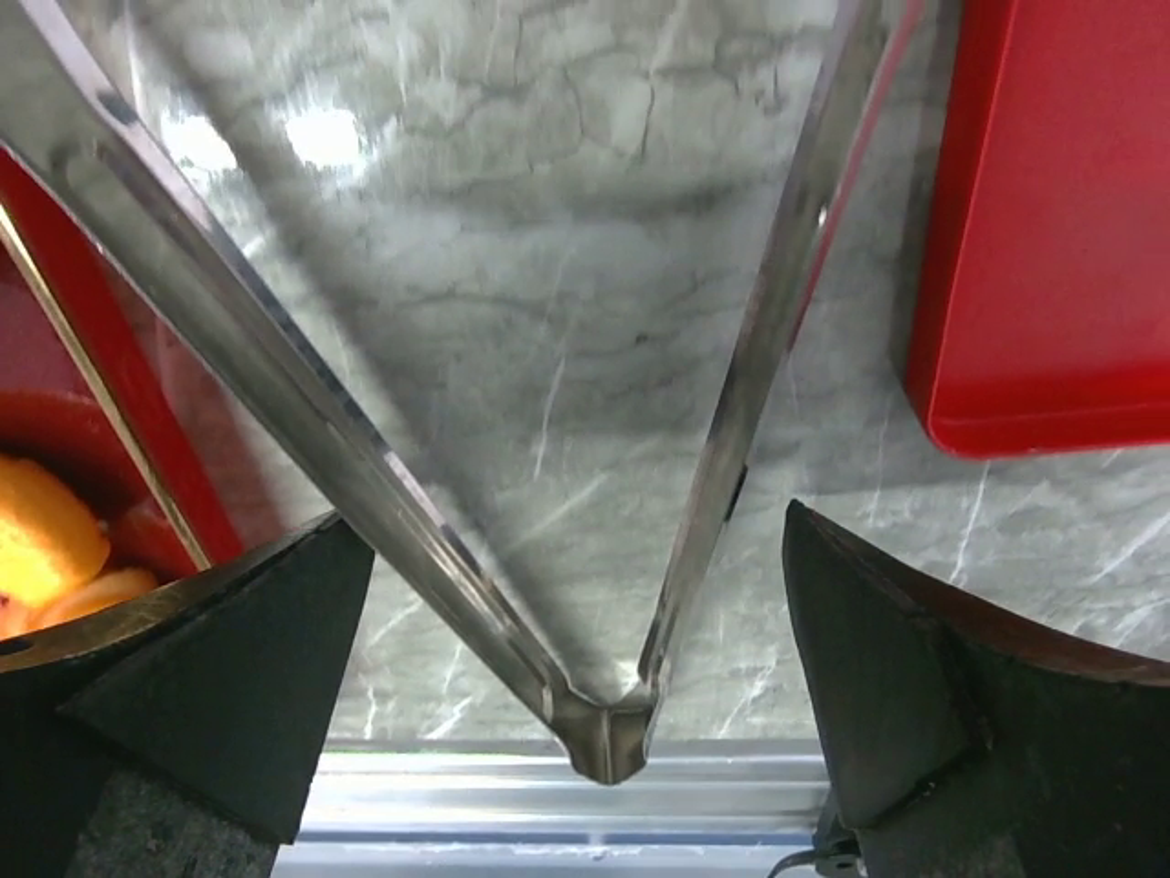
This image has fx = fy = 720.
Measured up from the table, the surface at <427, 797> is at 0 mm.
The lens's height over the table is 114 mm.
